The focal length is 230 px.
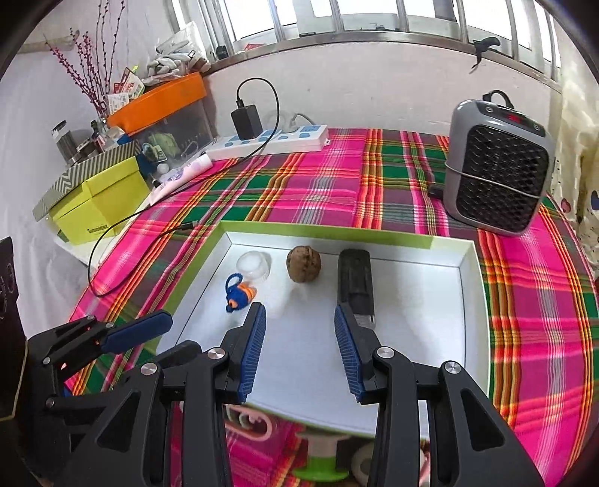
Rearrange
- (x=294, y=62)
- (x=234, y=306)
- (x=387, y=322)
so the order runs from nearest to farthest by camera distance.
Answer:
(x=387, y=322)
(x=234, y=306)
(x=294, y=62)

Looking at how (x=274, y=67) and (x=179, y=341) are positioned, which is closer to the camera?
(x=179, y=341)

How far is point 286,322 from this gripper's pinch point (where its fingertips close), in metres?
0.052

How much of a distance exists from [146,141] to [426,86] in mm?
669

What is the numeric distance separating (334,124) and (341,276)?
449 millimetres

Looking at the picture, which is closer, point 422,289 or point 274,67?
point 422,289

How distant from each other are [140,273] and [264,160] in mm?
275

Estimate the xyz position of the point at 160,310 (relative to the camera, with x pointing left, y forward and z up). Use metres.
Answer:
(0.098, 0.140, -0.042)

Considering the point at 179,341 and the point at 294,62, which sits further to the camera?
the point at 294,62

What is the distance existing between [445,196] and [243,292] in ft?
0.733

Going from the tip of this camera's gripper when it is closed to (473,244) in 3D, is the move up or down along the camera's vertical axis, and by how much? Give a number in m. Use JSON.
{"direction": "up", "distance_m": 0.042}

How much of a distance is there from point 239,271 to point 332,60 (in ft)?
1.575

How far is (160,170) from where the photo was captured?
478mm

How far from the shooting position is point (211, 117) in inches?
21.82

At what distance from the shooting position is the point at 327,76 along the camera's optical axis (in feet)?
1.315

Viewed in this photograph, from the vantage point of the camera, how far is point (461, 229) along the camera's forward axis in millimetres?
199

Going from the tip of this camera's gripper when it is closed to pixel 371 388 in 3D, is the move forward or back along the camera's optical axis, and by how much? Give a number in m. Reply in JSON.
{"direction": "back", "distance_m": 0.064}

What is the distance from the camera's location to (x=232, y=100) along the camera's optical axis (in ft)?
1.649

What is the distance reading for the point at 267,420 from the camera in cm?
11.5

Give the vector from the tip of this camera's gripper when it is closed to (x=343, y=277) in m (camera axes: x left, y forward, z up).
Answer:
(-0.033, 0.043, 0.017)

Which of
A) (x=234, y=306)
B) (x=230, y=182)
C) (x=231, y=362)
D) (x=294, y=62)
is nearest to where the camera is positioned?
(x=231, y=362)

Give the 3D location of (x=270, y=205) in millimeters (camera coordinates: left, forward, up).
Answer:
(34, 284, 58)

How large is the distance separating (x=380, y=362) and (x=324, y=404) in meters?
0.086

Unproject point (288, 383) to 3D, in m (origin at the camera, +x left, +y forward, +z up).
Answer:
(0.007, 0.144, -0.094)

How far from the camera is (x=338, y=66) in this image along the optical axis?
1.233 ft

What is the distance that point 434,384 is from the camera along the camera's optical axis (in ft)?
0.200

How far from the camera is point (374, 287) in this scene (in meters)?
0.180
